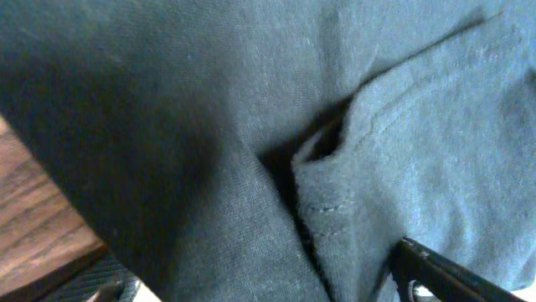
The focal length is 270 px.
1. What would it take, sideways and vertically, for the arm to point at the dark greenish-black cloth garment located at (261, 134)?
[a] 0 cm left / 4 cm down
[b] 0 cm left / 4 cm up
[b] 0 cm left / 4 cm up
